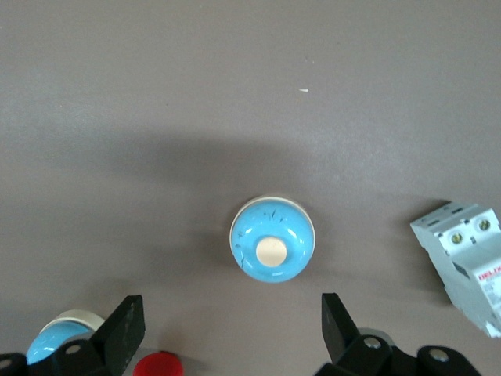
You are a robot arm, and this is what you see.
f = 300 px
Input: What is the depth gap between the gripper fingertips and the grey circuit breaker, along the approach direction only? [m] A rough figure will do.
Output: 0.01
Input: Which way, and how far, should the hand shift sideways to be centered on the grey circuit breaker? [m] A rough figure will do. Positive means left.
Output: -0.14
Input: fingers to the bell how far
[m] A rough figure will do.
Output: 0.04
